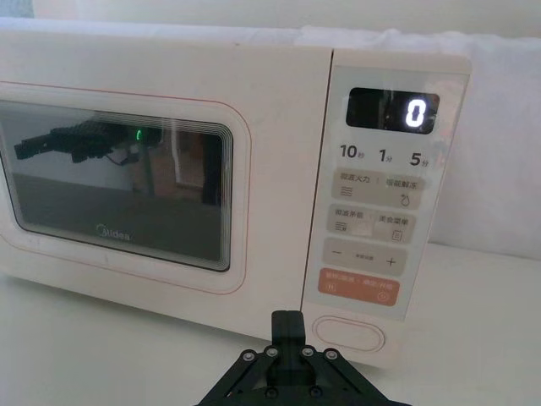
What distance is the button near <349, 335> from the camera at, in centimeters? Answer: About 27.2 cm.
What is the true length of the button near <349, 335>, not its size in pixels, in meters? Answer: I'd guess 0.059 m.
